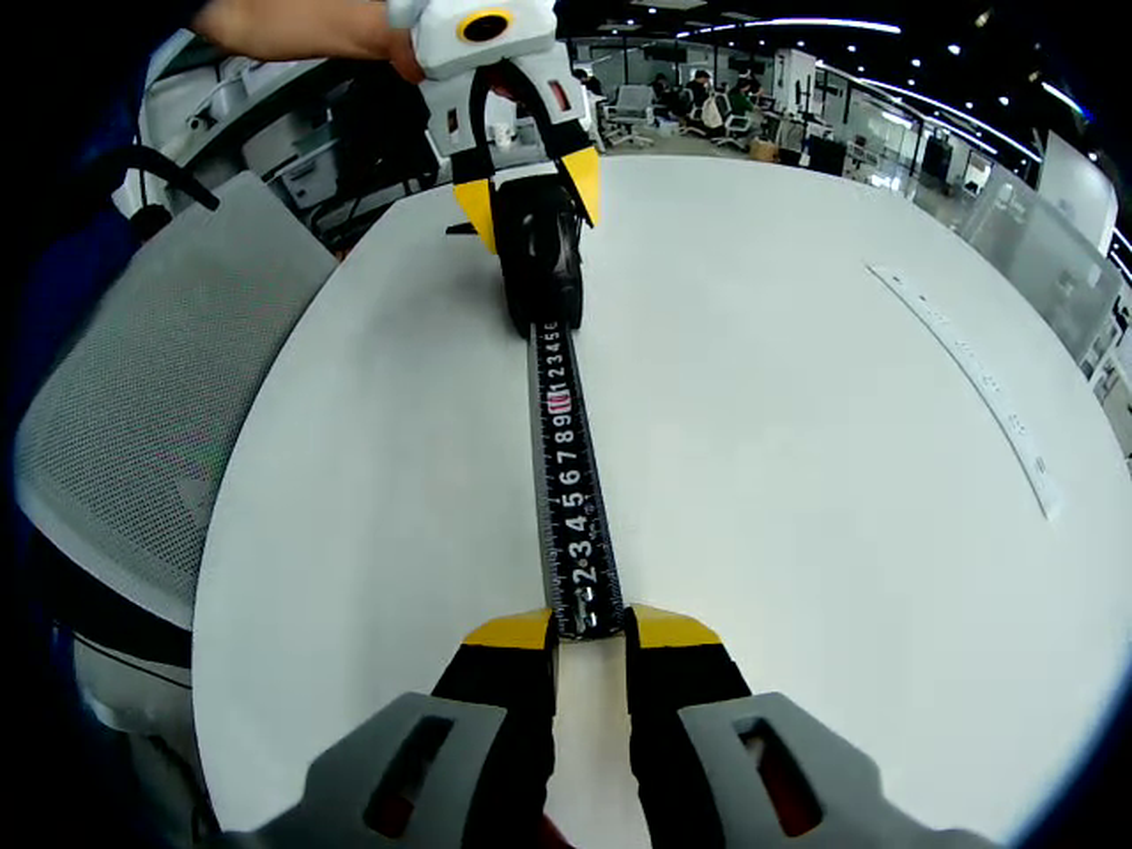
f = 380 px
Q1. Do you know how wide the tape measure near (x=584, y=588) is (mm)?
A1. about 24 mm

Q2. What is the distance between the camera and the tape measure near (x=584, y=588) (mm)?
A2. about 120 mm

